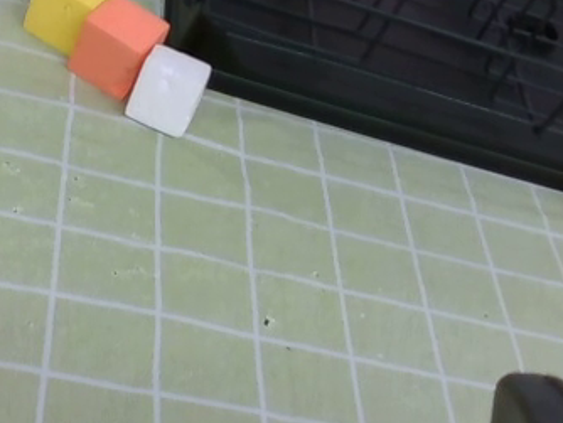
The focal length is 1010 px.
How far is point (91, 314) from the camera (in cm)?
44.1
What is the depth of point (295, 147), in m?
0.568
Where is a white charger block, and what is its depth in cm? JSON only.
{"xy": [172, 80], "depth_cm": 51.9}
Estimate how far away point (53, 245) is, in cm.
46.0
